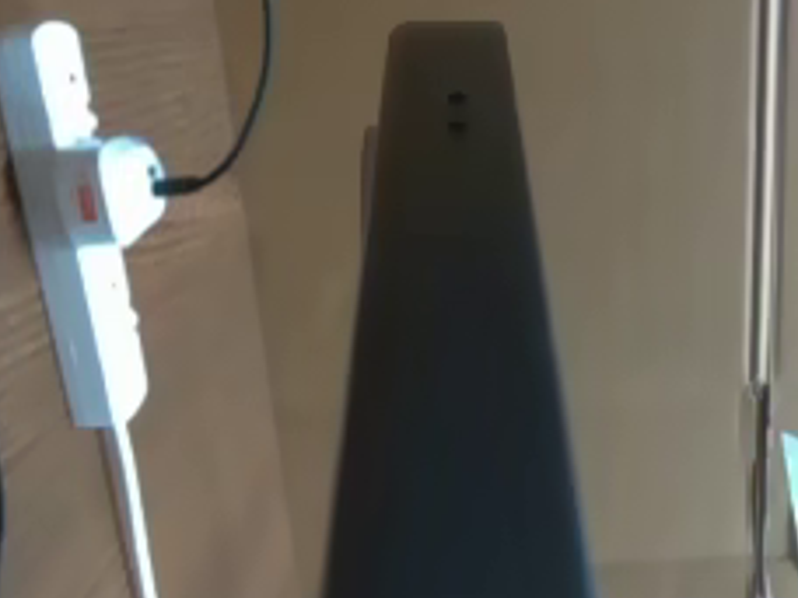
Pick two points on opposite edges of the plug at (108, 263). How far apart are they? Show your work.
True span: about 20.4 cm
Edges: (54, 22), (140, 404)
Span in pixels = sqrt((140 - 54)^2 + (404 - 22)^2) = 392 px
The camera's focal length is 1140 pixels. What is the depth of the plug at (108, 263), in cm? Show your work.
Distance from the camera = focal length * true span / span in pixels = 1140 * 20.4 / 392 = 59.3 cm
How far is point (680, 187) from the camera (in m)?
0.94
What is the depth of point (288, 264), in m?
0.99
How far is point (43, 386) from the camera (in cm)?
58.4
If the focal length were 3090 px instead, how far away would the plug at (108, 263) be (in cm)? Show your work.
Distance from the camera = focal length * true span / span in pixels = 3090 * 20.4 / 392 = 160.8 cm
